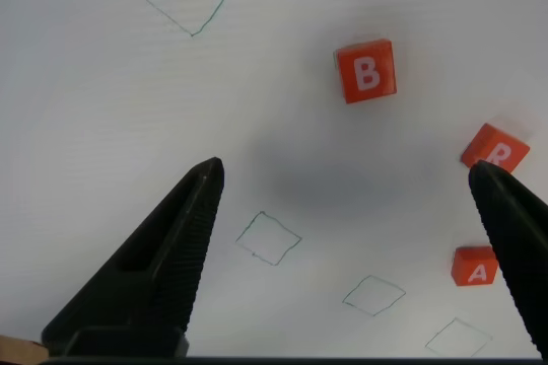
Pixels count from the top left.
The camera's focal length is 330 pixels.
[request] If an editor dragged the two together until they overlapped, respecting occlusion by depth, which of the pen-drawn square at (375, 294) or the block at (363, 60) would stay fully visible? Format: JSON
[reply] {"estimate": "the block"}
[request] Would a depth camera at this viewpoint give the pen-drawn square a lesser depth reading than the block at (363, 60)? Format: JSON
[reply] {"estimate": "no"}
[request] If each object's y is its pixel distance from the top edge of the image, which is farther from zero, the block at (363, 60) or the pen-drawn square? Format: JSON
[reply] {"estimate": "the pen-drawn square"}
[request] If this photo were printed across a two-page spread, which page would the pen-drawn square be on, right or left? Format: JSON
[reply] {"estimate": "right"}
